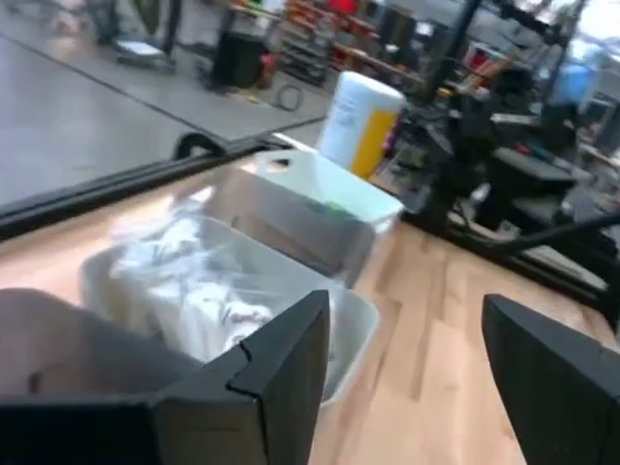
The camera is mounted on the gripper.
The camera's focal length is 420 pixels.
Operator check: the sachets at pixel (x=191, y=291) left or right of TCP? Left
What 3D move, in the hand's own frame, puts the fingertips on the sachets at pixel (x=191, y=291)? Left: 13.6 centimeters, down: 8.2 centimeters, forward: 16.7 centimeters
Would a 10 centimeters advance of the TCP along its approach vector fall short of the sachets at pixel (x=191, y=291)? Yes
